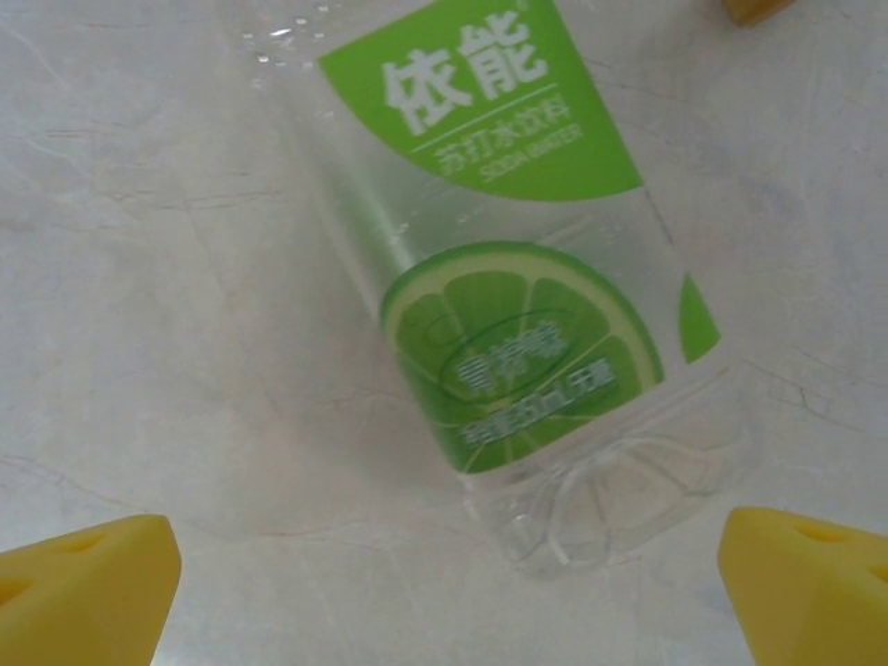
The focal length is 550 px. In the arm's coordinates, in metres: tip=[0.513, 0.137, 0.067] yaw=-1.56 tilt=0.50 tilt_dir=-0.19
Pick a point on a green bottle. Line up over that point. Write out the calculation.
Green bottle: at (514, 307)
Where the gripper would land: (424, 475)
Gap right in the picture ≈ 0.009 m
Gap up in the picture ≈ 0.040 m
Picture right, in the arm's axes = (cos(yaw), sin(yaw)) = (cos(-1.56), sin(-1.56)) = (0.011, -1.000)
Picture up, in the arm's axes = (-sin(yaw), cos(yaw)) = (1.000, 0.011)
Move = gap right · picture right + gap up · picture up = 0.009 · (0.011, -1.000) + 0.040 · (1.000, 0.011) = (0.040, -0.009) m
Goal = tip + move = (0.513, 0.137) + (0.040, -0.009) = (0.553, 0.128) m
Distance to move = √(0.040² + (-0.009)²) = 0.041 m
Lined up before the move (within 0.02 m)? 0.041 ≥ 0.02, so no
